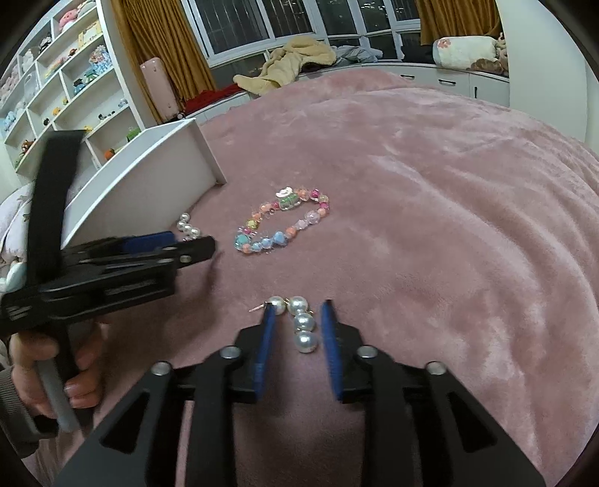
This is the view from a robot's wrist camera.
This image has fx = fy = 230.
Of the surface at (249,209) and the surface at (313,251), which sits deeper in the scene?
the surface at (249,209)
Give a pixel on a pink blanket, and its distance along the optical axis in cm.
(431,224), 14.0 cm
What depth would a depth sensor at the camera report for the surface at (394,67)?
123.6 cm
